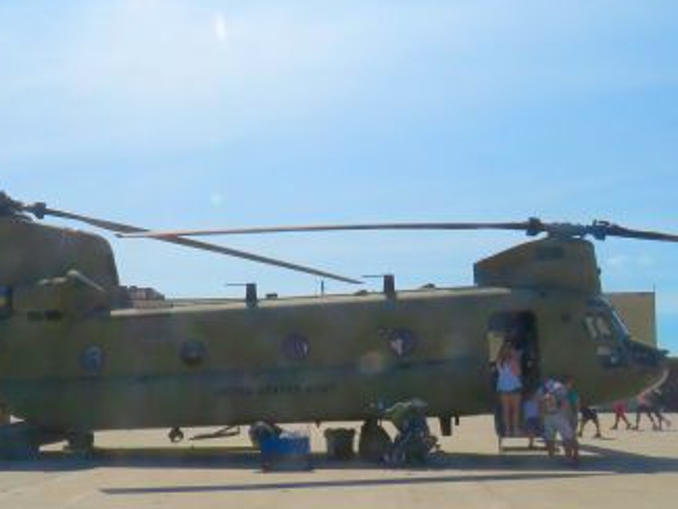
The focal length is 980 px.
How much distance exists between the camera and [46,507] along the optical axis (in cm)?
976

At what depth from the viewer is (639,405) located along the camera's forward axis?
3094 centimetres

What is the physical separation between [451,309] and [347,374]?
200 centimetres

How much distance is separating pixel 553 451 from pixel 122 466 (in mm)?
6854

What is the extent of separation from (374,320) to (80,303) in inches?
200

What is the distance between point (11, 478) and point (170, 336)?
4243 millimetres

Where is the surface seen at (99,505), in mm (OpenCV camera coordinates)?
(-2506, 2630, 9922)

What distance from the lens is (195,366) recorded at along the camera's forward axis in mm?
16271

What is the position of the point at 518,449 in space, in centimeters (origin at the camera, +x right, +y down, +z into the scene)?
(324, 355, 1793)

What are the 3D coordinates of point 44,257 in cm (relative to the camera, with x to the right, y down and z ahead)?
(-527, 5, 1725)

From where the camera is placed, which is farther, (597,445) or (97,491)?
(597,445)

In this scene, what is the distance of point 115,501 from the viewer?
10.3 metres

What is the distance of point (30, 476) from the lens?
13.2 m

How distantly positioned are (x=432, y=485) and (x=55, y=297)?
25.7ft

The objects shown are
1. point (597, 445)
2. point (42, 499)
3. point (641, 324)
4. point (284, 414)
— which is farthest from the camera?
point (641, 324)

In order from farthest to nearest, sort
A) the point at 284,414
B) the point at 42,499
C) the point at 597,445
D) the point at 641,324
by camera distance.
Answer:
the point at 641,324
the point at 597,445
the point at 284,414
the point at 42,499

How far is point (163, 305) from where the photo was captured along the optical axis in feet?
56.9

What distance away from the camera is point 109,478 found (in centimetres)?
1276

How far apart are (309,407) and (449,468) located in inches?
107

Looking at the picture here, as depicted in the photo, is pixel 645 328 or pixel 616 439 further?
pixel 645 328

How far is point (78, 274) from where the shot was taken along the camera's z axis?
17.0 m

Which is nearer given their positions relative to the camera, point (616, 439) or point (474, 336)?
point (474, 336)

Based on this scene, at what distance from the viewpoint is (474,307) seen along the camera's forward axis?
16322 millimetres
